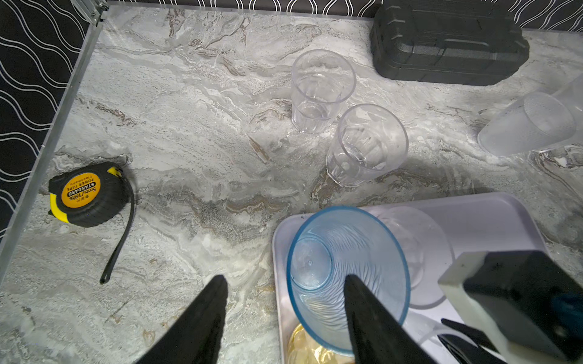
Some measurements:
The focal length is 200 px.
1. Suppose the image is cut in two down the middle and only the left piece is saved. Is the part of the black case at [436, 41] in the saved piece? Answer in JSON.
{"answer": "no"}
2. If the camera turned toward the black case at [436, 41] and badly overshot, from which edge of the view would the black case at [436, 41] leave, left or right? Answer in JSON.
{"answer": "left"}
